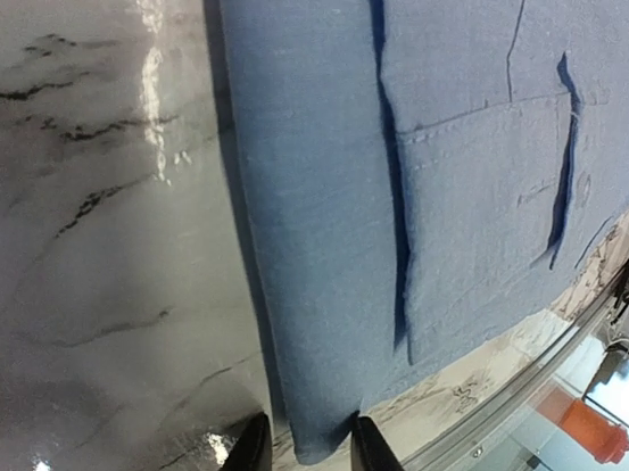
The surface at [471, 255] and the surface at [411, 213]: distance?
It comes to 33mm.

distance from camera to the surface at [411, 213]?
It's roughly 81mm from the lens.

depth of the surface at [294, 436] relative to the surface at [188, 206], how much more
Around 37mm, I think.

